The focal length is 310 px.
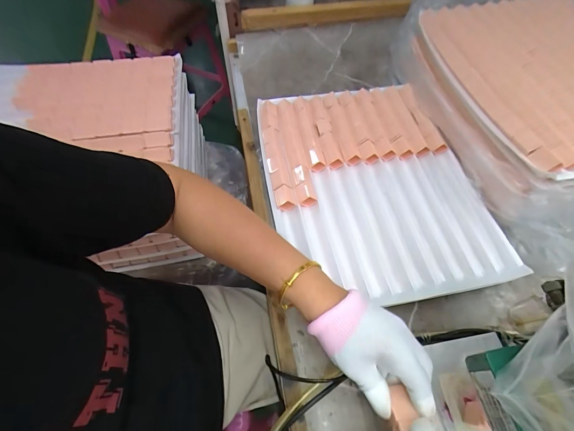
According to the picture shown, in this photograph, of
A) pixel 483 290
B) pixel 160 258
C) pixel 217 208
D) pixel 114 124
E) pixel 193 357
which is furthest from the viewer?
pixel 160 258

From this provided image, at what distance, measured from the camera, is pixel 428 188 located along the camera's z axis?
1.578 ft

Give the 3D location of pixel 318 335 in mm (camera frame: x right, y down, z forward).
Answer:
(28, 108, 276)

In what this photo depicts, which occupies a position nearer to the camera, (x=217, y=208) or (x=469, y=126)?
(x=217, y=208)

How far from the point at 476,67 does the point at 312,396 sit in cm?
55.8

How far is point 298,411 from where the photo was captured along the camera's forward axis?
0.33 m

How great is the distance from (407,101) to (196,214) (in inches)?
17.36

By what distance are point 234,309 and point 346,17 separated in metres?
0.67

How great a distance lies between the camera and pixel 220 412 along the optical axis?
0.38 m

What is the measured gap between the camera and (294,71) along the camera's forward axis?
631 millimetres

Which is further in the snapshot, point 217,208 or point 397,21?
point 397,21

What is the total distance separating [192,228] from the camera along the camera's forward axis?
32.4 cm

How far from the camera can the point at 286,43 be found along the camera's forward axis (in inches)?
26.68

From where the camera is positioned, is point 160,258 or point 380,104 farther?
point 160,258

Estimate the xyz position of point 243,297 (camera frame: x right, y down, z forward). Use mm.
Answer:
(-74, 140, 525)

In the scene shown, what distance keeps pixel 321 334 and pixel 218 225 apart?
0.480 ft

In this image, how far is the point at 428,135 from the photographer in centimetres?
52.0

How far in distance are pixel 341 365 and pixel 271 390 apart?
0.28 meters

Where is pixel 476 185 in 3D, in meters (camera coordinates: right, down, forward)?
(0.289, -0.046, 0.468)

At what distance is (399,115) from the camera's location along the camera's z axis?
545mm

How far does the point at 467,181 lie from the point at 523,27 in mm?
270

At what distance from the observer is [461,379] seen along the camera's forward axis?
329 mm

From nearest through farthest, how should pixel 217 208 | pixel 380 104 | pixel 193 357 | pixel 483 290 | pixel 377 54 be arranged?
pixel 217 208 → pixel 193 357 → pixel 483 290 → pixel 380 104 → pixel 377 54
